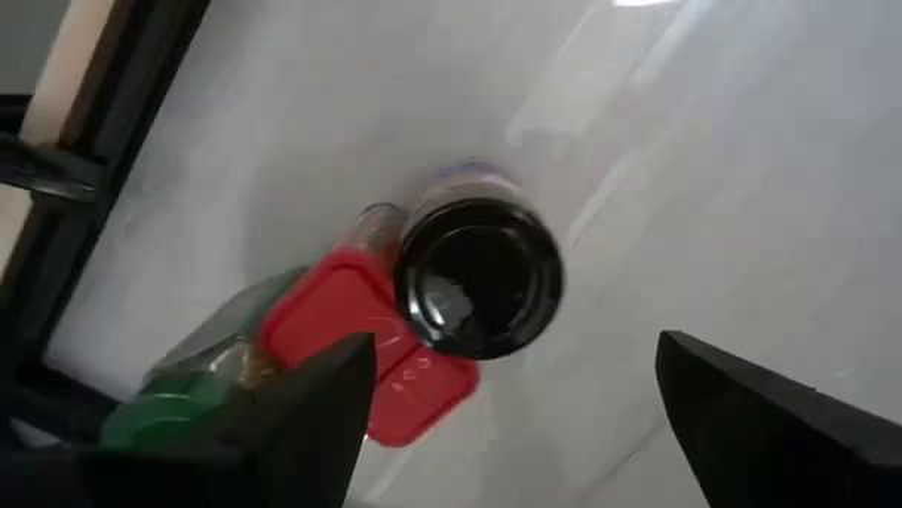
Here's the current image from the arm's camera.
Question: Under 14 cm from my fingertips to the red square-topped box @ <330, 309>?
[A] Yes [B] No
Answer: A

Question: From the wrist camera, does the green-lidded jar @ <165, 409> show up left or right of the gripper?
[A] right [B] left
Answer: B

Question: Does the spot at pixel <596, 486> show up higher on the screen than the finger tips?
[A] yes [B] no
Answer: B

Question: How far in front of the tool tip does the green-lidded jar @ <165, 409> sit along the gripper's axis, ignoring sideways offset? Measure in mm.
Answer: 12 mm

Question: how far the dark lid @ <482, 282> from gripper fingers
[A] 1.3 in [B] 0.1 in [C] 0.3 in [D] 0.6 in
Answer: A

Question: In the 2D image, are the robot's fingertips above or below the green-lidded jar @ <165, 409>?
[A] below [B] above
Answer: B

